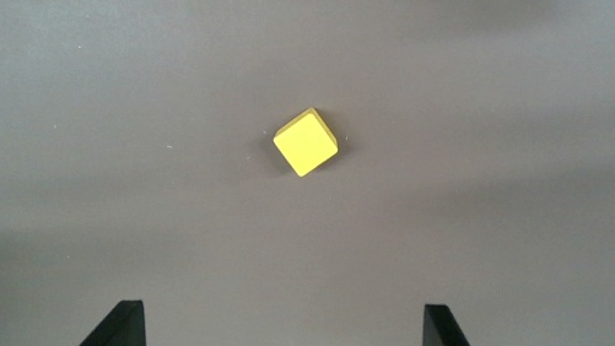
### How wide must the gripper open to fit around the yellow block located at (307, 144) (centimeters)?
Roughly 5.2 centimeters

